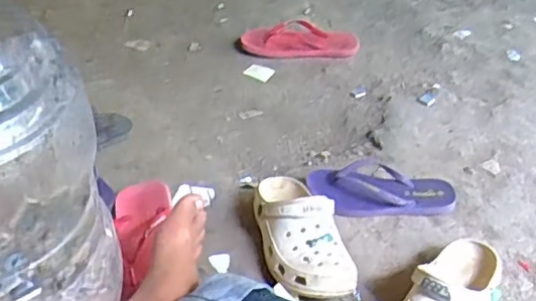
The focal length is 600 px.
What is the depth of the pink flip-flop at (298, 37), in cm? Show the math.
Edges: (239, 39), (358, 39)
Physical span ≈ 28.1 cm
Span in the image = 358 - 239 = 119 px
Distance = focal length * physical span / span in the image = 600 * 28.1 / 119 = 141.7 cm
